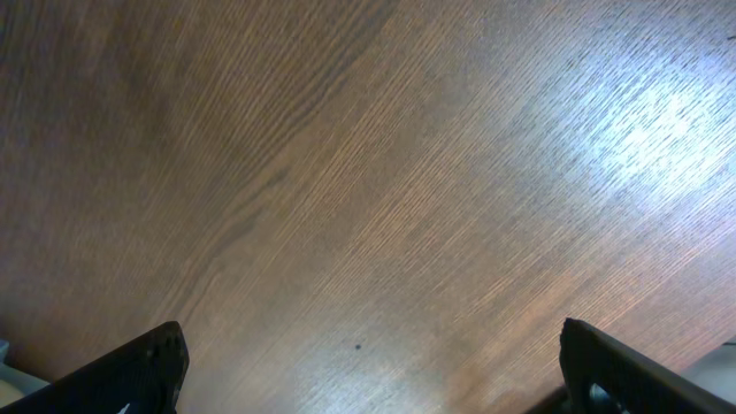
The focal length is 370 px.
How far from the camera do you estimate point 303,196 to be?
0.270 meters

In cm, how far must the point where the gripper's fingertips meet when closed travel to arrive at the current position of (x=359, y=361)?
26.1

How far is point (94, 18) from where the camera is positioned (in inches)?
8.92

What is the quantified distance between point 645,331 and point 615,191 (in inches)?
5.49

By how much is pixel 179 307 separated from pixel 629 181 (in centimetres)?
36.2

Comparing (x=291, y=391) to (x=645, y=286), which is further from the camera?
(x=291, y=391)

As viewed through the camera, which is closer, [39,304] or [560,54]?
[560,54]

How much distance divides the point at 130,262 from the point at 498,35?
31.8cm

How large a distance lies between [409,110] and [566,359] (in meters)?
0.184

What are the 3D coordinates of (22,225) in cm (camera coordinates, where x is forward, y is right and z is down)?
(28.9, -26.8, 1.6)

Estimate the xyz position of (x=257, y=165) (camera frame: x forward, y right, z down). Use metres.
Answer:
(0.262, -0.075, -0.028)

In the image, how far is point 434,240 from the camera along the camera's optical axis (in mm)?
281

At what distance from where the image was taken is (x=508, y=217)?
0.889ft

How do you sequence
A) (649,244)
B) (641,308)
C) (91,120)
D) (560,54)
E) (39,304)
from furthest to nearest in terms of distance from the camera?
(39,304) → (641,308) → (649,244) → (91,120) → (560,54)

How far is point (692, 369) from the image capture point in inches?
12.84

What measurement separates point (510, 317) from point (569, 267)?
0.063m

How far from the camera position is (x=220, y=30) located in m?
0.227

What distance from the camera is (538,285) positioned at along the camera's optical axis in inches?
11.59

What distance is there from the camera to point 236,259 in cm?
29.5

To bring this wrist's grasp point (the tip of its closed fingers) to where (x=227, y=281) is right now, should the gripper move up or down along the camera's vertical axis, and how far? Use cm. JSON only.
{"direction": "down", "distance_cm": 2.7}

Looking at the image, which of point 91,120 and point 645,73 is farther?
point 91,120

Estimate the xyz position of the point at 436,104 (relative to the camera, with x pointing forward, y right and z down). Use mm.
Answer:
(240, 46, -65)

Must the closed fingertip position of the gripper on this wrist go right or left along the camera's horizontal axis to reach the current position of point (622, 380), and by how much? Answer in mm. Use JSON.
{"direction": "right", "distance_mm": 48}

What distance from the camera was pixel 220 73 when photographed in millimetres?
237

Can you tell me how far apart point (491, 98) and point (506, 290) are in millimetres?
152

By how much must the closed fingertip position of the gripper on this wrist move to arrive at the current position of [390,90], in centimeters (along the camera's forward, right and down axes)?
(14.3, 1.7, -10.8)

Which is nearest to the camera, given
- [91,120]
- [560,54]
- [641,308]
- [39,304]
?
[560,54]
